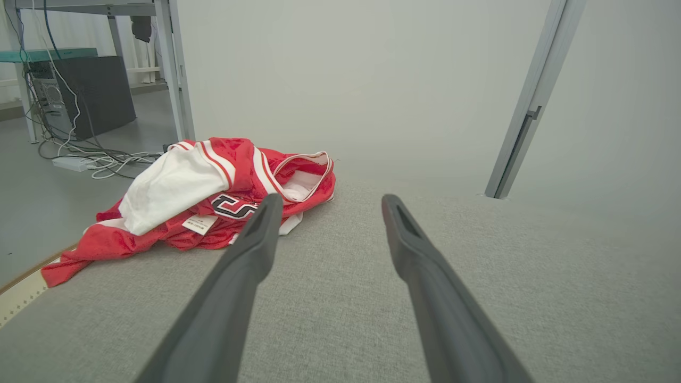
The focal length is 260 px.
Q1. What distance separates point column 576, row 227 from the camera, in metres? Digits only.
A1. 0.387

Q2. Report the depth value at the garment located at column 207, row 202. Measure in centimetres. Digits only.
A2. 29.2

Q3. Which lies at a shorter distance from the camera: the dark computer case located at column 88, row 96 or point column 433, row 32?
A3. point column 433, row 32

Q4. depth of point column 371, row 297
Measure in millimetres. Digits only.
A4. 250

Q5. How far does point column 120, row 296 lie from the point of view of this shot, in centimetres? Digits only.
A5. 24.1

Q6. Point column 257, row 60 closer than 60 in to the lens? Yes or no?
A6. Yes

